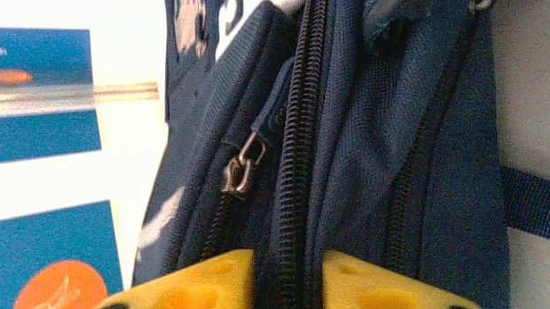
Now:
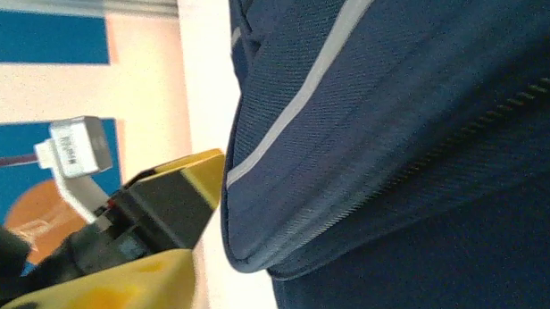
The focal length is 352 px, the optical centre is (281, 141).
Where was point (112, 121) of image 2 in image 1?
[108, 202]
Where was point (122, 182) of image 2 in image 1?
[120, 256]
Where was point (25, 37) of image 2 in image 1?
[26, 136]
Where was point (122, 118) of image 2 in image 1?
[115, 199]
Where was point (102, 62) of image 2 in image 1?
[94, 147]
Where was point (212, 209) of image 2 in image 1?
out of view
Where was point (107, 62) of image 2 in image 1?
[99, 147]
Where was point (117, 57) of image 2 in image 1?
[107, 141]
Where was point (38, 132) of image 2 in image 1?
[42, 220]
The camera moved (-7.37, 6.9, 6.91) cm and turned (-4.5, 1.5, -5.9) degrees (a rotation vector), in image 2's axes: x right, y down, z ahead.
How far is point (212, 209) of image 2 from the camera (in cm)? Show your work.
Match in image 1: out of view, so can't triangulate
Depth by eye ≈ 23.3 cm
